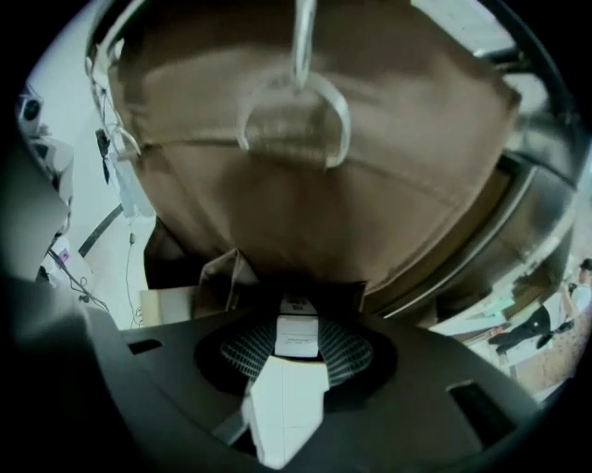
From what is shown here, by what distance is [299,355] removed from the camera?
9.3cm

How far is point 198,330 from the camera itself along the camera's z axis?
0.05 meters

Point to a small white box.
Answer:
(289, 389)

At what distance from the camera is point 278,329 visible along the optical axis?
0.309 feet

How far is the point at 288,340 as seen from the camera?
0.09m

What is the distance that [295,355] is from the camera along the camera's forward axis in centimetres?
9.3

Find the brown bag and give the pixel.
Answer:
(306, 185)

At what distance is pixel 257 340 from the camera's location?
0.07 m
